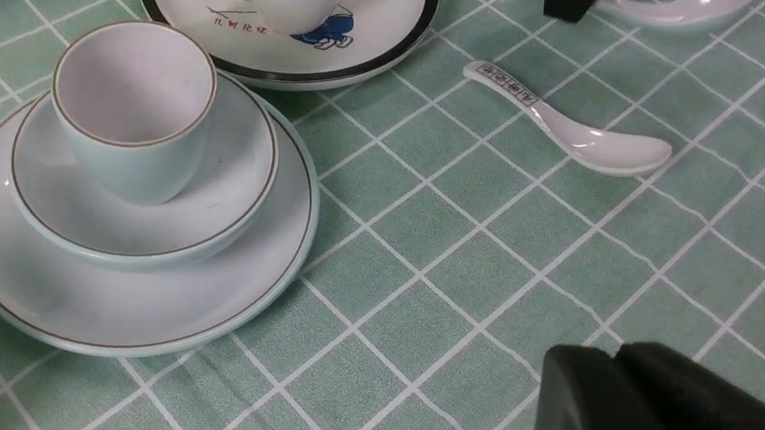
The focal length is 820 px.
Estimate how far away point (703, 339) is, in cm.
40.8
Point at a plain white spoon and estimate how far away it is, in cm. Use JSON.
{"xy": [619, 154], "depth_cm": 45.7}
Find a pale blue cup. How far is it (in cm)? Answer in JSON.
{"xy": [136, 70], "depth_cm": 39.7}
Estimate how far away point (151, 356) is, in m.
0.366
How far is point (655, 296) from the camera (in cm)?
42.1
